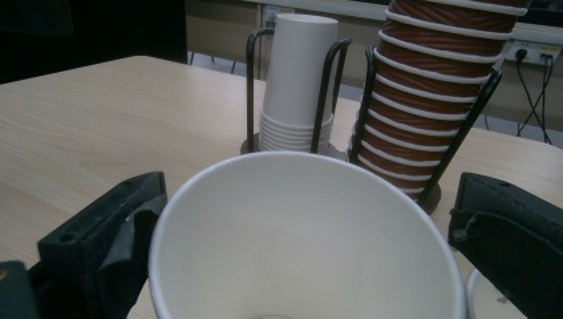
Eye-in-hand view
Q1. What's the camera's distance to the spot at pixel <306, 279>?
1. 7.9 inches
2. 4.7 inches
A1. 2

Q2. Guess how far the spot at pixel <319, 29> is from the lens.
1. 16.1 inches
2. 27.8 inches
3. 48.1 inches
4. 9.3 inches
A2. 4

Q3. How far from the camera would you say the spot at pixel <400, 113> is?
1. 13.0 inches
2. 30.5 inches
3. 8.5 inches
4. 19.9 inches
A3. 3

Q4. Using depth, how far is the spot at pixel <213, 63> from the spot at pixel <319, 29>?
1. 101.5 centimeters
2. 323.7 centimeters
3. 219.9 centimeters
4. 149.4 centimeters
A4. 3

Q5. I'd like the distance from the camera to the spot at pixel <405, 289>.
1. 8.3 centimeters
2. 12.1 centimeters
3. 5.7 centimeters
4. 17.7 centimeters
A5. 1

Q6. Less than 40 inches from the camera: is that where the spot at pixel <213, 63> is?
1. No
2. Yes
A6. 1

